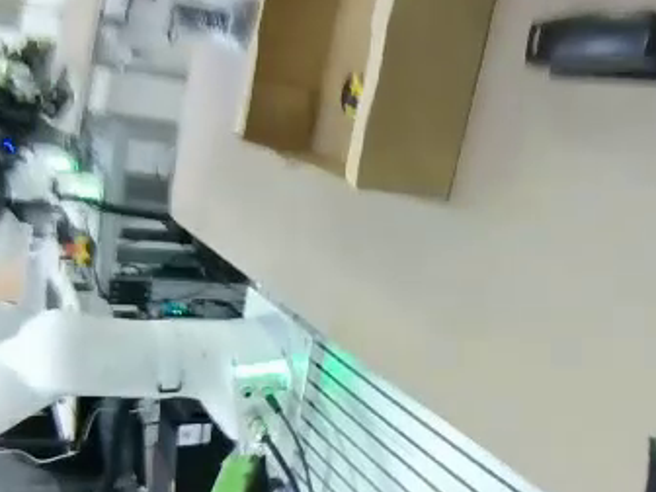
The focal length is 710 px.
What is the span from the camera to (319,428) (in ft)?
3.14

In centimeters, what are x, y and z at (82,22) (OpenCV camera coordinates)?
(-92.3, -81.8, 242.5)

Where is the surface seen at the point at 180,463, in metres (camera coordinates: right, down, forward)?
(-0.528, 0.751, 2.353)

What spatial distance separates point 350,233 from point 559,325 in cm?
26.3

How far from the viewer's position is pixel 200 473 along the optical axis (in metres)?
2.42

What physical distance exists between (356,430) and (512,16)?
1.896 feet

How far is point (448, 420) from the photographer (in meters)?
0.50

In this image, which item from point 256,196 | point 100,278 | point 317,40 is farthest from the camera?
point 100,278

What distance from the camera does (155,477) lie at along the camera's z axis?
2559mm

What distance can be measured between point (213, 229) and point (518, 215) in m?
0.57

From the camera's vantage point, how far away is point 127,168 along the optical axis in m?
2.45

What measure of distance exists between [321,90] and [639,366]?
45.0 centimetres

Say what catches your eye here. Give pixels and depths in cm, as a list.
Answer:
- box (426, 71): 47.9 cm

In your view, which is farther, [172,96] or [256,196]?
[172,96]

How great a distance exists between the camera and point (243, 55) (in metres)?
0.91

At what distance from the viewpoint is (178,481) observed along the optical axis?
238.7 cm

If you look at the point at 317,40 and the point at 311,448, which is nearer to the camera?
the point at 317,40

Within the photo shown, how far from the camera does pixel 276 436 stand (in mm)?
991
